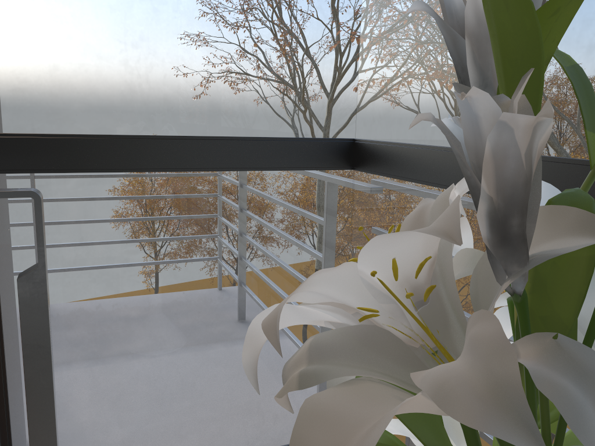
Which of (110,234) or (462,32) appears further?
(110,234)

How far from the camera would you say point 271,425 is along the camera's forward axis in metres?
6.00

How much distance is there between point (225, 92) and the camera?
3884 millimetres

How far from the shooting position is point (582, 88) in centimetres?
39

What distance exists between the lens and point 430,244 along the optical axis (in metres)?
0.32

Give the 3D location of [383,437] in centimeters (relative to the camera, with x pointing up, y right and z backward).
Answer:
(-19, 7, -44)

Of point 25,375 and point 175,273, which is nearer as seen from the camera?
point 25,375

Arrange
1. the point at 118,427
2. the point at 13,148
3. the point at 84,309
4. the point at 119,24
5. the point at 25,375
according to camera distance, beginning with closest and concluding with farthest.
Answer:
1. the point at 25,375
2. the point at 13,148
3. the point at 119,24
4. the point at 118,427
5. the point at 84,309

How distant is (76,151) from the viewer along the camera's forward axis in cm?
125

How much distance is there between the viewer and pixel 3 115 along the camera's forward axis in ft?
10.6

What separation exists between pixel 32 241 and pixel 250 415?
3555mm

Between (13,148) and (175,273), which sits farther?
(175,273)

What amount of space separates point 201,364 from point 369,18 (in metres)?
18.8

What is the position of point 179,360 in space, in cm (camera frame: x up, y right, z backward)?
(-173, -143, -627)

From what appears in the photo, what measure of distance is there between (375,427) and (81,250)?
3501mm

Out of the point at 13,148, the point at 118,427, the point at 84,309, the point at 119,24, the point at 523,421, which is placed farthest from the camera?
the point at 84,309

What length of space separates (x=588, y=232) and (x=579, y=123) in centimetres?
1320

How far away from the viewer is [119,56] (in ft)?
11.6

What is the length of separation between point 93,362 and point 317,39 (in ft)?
14.0

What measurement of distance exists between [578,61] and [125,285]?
124 inches

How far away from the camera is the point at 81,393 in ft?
17.8

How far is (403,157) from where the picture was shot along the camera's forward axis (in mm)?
1299

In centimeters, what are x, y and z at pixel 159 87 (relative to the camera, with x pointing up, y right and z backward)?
(94, -100, -374)
